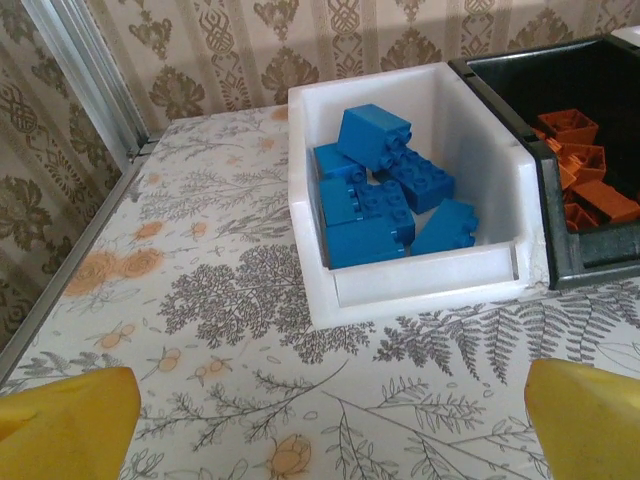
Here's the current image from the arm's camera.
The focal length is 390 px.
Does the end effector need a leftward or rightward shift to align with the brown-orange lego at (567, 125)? right
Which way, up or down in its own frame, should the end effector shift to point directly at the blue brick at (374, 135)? up
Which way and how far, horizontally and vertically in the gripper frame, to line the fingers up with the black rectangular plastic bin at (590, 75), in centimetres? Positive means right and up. (19.8, 5.7)
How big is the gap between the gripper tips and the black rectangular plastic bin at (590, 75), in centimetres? 32.2
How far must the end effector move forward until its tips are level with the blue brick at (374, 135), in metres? 0.202
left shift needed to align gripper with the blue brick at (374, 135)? no
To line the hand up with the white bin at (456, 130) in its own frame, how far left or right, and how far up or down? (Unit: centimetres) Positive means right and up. (8.7, 2.4)
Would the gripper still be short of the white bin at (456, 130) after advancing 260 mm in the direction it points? no
